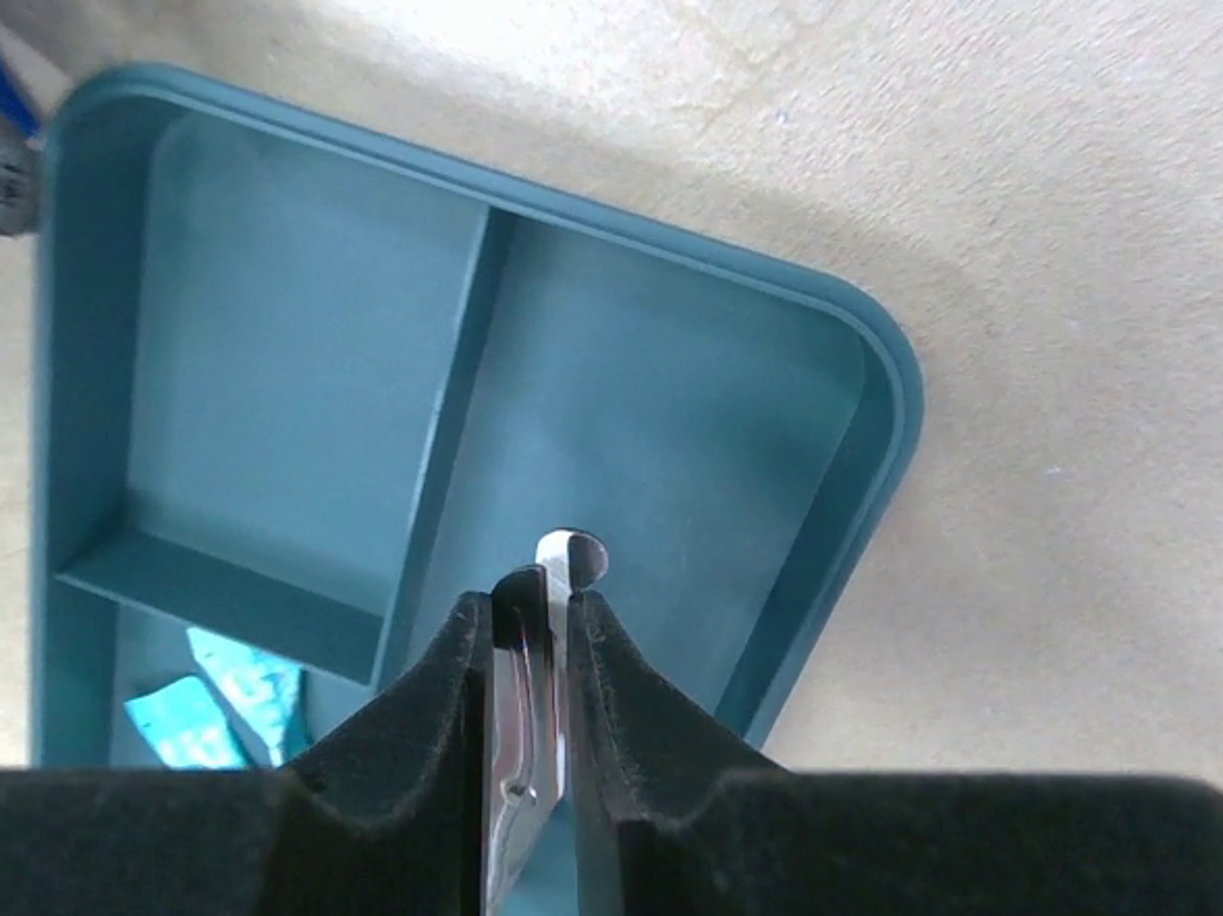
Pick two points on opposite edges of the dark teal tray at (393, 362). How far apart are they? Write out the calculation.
True span ≈ 16.2 cm
Edges: (36, 416), (918, 416)
Span in the image = 918 - 36 = 882 px
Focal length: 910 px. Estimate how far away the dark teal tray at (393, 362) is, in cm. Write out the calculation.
Distance from the camera = focal length · true span / span in the image = 910 · 16.2 / 882 = 16.7 cm
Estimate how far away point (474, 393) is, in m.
0.185
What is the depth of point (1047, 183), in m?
0.150
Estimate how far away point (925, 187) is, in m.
0.154
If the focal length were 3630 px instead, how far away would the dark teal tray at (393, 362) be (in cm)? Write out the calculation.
Distance from the camera = focal length · true span / span in the image = 3630 · 16.2 / 882 = 66.7 cm
